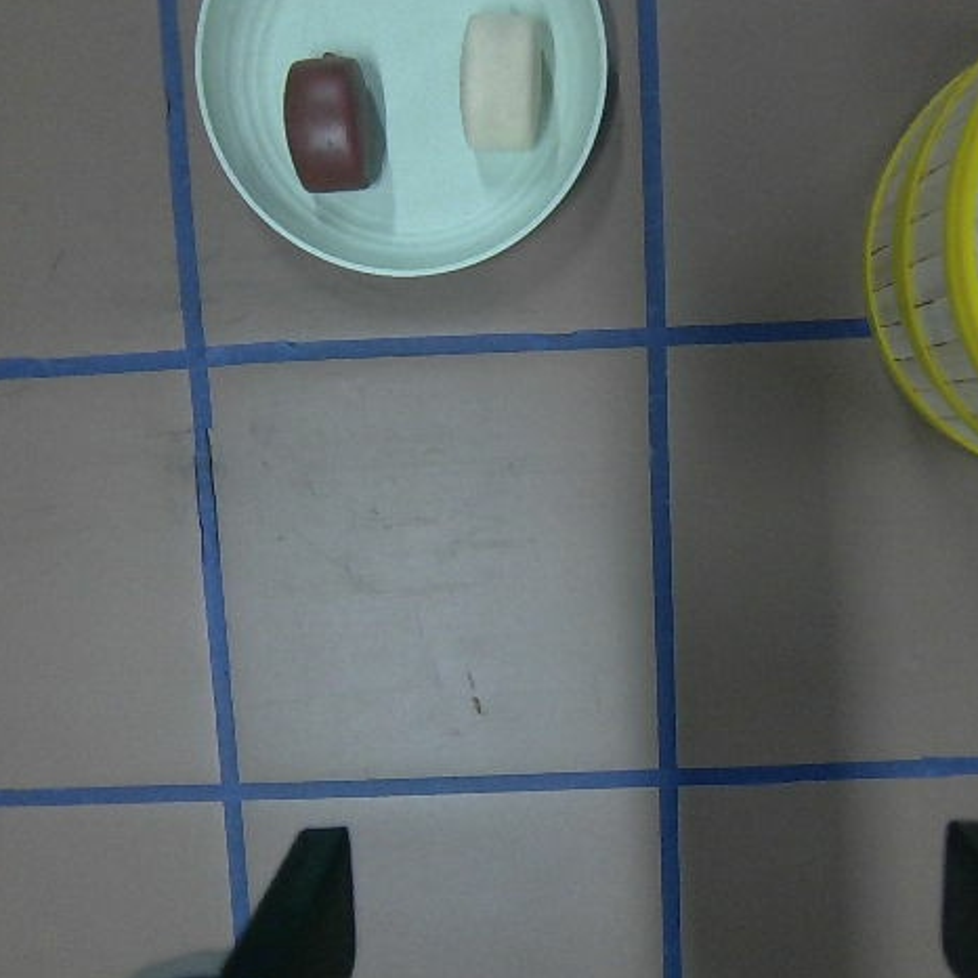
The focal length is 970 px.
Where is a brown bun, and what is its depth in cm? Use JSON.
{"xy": [330, 120], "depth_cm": 45.8}
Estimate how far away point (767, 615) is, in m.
0.518
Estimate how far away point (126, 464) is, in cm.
51.5
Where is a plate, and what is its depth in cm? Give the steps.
Location: (401, 236)
Endpoints: (208, 134), (597, 134)
Size in pixels = 597 − 208 = 389 px
True size ≈ 18.9 cm
Depth = focal length × true size ÷ size in pixels = 970 × 18.9 ÷ 389 = 47.1 cm
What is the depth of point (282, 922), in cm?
11.7
